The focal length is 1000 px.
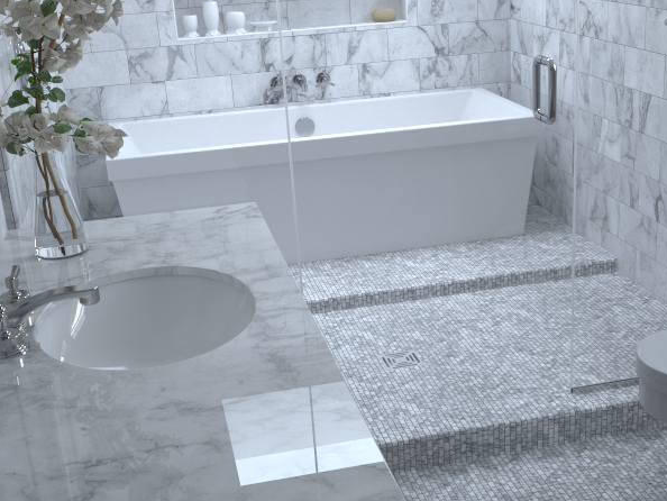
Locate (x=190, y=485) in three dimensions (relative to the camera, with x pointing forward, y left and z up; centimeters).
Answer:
(130, 19, -31)

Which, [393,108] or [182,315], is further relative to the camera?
[393,108]

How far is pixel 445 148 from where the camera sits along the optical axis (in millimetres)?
5816

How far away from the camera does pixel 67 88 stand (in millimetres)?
6623

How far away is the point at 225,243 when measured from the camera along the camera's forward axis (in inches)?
90.2

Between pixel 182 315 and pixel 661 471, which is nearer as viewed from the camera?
pixel 182 315

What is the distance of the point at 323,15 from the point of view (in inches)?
261

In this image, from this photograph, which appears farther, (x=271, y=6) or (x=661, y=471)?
(x=271, y=6)

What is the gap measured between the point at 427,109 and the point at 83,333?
15.5 feet

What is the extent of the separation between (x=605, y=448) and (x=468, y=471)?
435mm

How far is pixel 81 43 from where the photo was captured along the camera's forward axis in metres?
2.19

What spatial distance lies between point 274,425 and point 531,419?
170 cm

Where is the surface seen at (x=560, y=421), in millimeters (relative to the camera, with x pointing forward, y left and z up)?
(2998, -694, -523)

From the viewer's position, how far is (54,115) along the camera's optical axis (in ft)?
7.02

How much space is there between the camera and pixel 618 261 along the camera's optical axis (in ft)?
19.2

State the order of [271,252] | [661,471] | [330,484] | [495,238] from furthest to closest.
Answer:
[495,238] → [661,471] → [271,252] → [330,484]

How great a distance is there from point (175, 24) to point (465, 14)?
191 cm

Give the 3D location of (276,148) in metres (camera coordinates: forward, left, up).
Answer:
(5.69, 0.32, 0.57)

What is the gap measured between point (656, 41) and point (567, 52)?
643 millimetres

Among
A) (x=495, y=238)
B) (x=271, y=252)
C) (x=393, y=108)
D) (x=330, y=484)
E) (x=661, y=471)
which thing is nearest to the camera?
(x=330, y=484)

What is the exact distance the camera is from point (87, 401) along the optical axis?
1563 millimetres

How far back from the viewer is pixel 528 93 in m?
6.53

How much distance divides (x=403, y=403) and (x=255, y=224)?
2.42 metres
